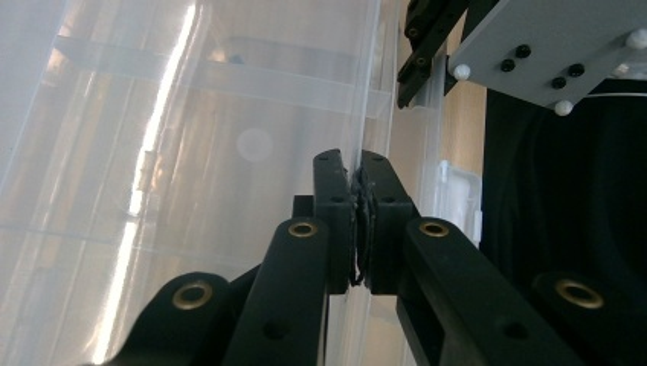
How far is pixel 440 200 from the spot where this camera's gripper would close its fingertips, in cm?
9.5

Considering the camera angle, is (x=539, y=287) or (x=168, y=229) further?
(x=168, y=229)

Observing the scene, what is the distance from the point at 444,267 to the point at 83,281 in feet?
0.799

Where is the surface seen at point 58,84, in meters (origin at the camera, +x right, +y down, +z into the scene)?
(-0.189, -0.070, 0.234)

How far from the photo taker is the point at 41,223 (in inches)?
8.67

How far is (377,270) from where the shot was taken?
3.47 inches

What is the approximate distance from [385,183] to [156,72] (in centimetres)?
22.2

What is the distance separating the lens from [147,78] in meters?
0.244

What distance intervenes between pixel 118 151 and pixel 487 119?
13.25 inches

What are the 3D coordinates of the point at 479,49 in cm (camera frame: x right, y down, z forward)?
(6.3, -5.4, 13.4)

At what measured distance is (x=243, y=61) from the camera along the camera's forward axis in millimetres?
250

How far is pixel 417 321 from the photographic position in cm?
7.4

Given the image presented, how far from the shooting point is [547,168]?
28.6cm

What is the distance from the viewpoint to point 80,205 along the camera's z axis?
0.226 m

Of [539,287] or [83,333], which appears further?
[83,333]

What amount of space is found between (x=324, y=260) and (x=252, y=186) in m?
0.177

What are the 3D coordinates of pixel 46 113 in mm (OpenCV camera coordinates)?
(-194, -49, 230)

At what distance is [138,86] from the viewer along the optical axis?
242mm

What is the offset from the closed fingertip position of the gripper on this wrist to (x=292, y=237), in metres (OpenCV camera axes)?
(-0.017, 0.011, -0.035)

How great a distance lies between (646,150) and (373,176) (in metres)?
0.259

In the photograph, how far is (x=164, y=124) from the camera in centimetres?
23.9

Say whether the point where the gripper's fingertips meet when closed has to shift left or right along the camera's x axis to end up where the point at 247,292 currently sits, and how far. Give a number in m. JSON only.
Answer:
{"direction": "left", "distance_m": 0.026}

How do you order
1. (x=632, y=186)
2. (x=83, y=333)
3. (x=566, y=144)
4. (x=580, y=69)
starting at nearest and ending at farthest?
(x=580, y=69)
(x=83, y=333)
(x=632, y=186)
(x=566, y=144)

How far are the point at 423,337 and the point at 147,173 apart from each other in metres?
0.221

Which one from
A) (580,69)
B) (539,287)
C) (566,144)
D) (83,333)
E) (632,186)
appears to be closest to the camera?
(539,287)

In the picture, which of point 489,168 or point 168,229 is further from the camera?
point 489,168

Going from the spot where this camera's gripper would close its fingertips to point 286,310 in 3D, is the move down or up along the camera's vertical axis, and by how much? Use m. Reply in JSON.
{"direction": "down", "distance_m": 0.019}
